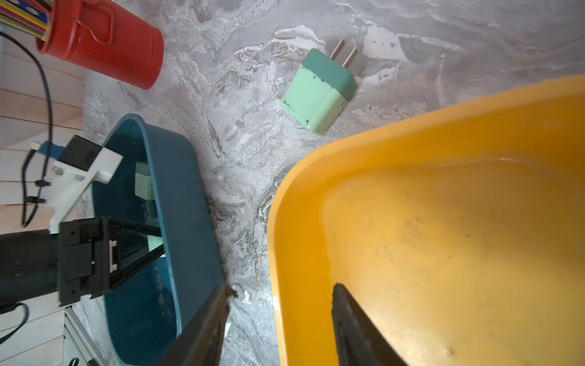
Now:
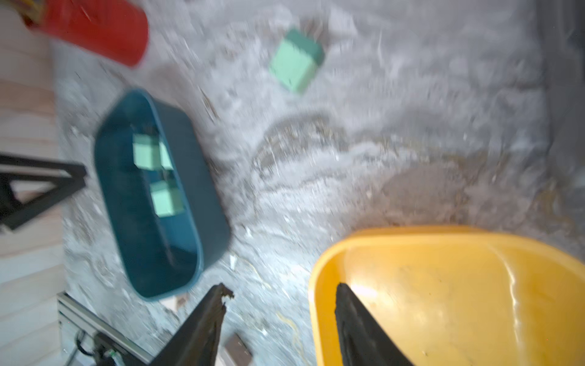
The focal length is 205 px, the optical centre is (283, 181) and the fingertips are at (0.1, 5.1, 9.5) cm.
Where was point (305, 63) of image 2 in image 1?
[329, 95]
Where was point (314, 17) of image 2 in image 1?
[344, 39]
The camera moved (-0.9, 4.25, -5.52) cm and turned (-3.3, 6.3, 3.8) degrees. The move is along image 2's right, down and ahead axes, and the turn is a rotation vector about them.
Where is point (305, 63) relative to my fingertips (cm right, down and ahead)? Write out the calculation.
In image 1: (329, 95)
Lens distortion: small, but non-square pixels can throw off triangulation
Depth ≈ 20.2 cm
Right of the camera ≈ 2.2 cm
Down from the camera ≈ -10.8 cm
From the fingertips = (right, down, depth) - fingertips = (2.2, -10.8, 20.2) - (0.1, 5.1, 9.5) = (2.1, -15.9, 10.7) cm
Is that point where the fingertips would close? no
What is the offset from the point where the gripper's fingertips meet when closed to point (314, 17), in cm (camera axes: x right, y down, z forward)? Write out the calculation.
In image 1: (344, 39)
Lens distortion: small
Without the rotation = (344, 39) rotated by (3.3, -6.3, -3.8) degrees = (312, 21)
Shift in y = 21 - 17 = 4 px, too small to triangulate
Depth ≈ 22.2 cm
Right of the camera ≈ 3.4 cm
Down from the camera ≈ -16.5 cm
From the fingertips = (right, down, depth) - fingertips = (3.4, -16.5, 22.2) - (0.1, 5.1, 9.5) = (3.3, -21.6, 12.7) cm
Is that point where the fingertips would close? no
